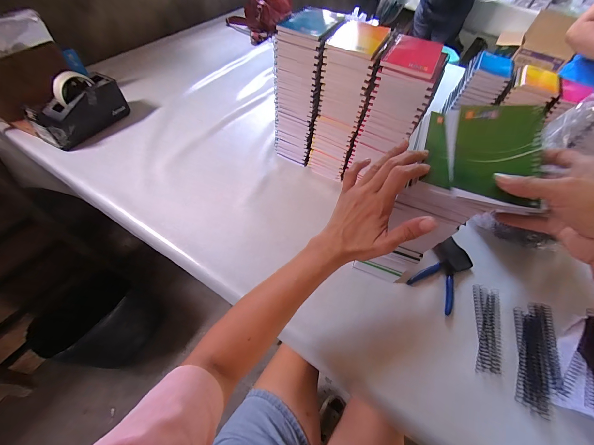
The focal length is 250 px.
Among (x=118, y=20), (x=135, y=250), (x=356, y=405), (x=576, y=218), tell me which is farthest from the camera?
(x=135, y=250)

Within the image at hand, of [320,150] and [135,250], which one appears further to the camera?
[135,250]

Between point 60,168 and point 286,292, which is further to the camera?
point 60,168

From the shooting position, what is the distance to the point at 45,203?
80.6 centimetres

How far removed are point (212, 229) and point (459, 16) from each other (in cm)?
201.7

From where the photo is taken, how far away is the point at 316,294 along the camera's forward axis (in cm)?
46.6

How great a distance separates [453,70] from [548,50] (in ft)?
4.795

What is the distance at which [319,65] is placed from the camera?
43.7cm

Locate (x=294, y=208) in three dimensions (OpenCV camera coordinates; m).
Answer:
(-0.006, -0.033, 0.567)

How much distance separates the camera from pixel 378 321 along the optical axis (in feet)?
1.447

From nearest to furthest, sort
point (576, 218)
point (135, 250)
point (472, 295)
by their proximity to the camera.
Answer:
1. point (576, 218)
2. point (472, 295)
3. point (135, 250)

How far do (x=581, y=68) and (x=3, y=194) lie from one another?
1894mm

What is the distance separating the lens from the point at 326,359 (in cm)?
42.3

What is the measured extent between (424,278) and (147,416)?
0.462 m

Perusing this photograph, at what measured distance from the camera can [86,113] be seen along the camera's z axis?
1.965 ft

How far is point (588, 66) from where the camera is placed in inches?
31.42

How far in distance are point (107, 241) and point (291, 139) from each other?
0.995 metres

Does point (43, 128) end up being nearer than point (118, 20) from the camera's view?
Yes

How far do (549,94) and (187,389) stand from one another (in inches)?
34.99

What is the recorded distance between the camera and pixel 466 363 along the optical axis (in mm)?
404

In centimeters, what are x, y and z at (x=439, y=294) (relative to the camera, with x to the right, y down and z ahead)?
(26.2, 13.3, 46.2)

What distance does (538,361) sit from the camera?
40.4 centimetres

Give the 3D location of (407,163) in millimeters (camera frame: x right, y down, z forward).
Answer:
(113, -61, 258)
